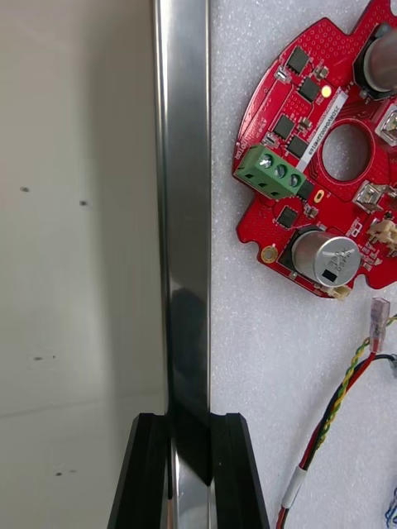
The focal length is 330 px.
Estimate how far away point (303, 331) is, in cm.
15.9
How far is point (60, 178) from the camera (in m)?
0.112
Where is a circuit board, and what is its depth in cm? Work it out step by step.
Pixel: (316, 83)
Edges: (315, 24), (315, 293)
Span in pixels = 293 − 24 = 269 px
Actual span ≈ 10.5 cm
Distance from the camera = focal length × actual span / span in pixels = 330 × 10.5 / 269 = 12.9 cm
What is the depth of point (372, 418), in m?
0.194
